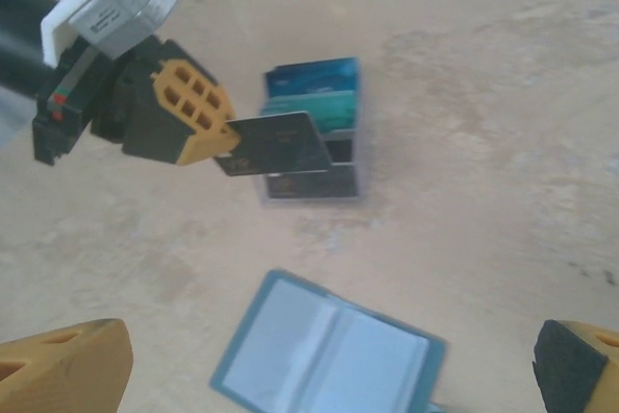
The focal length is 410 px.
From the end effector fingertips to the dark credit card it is 19 centimeters.
